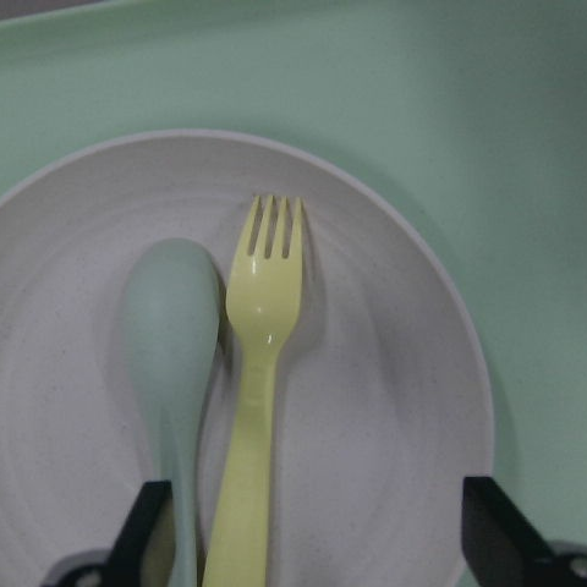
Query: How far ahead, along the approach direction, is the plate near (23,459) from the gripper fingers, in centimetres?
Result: 4.7 cm.
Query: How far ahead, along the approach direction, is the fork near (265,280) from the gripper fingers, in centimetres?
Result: 4.4 cm.
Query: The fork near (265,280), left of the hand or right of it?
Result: Left.
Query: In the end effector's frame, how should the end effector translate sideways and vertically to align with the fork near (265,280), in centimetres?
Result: 1.5 cm to the left, 5.9 cm up.
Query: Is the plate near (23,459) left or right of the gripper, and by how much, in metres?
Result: 0.104 m to the left.
